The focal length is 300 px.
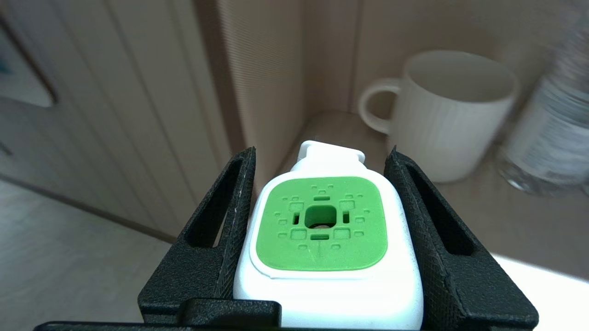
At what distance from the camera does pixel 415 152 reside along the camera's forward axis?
282 mm

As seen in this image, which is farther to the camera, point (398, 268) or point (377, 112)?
point (377, 112)

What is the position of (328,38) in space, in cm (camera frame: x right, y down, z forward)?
(3.6, -14.0, 32.0)

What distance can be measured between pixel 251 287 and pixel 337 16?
0.303 meters

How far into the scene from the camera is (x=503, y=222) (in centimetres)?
26.0

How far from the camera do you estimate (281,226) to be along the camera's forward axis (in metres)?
0.079

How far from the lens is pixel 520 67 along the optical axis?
0.275m

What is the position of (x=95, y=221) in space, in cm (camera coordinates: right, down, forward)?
(-80.9, 21.2, 120.2)

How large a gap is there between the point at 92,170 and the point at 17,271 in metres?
0.539

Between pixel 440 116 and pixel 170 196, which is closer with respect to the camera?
pixel 440 116

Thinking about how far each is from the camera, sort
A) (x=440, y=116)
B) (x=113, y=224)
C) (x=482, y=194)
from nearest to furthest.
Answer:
(x=440, y=116), (x=482, y=194), (x=113, y=224)

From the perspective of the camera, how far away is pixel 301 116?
351 millimetres

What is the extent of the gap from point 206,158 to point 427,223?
2.066ft

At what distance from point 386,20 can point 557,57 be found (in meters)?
0.144

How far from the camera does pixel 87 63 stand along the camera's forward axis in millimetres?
584

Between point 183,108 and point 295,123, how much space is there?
0.327m

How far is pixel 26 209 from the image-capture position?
125.9 centimetres

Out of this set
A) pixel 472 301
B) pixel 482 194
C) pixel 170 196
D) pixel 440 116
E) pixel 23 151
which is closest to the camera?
pixel 472 301

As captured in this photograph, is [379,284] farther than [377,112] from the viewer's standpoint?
No

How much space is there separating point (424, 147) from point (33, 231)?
1499mm

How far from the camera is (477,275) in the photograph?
0.067 m

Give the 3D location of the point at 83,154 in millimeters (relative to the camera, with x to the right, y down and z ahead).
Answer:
(-625, -43, 876)

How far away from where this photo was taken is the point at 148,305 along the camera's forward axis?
0.061 meters
